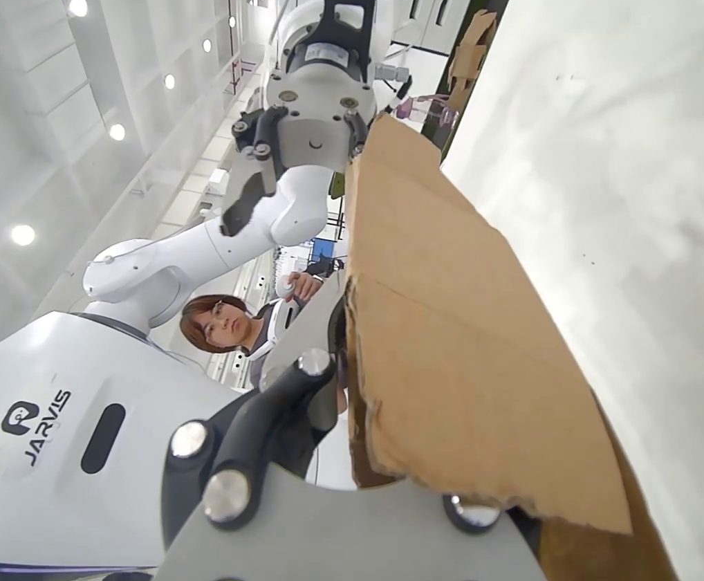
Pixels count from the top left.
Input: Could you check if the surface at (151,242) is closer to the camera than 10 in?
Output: no
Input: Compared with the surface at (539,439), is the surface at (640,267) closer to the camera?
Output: no
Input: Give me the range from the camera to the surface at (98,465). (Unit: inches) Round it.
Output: 14
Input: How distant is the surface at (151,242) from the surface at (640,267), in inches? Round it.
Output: 24
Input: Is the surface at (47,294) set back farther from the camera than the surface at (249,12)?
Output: no
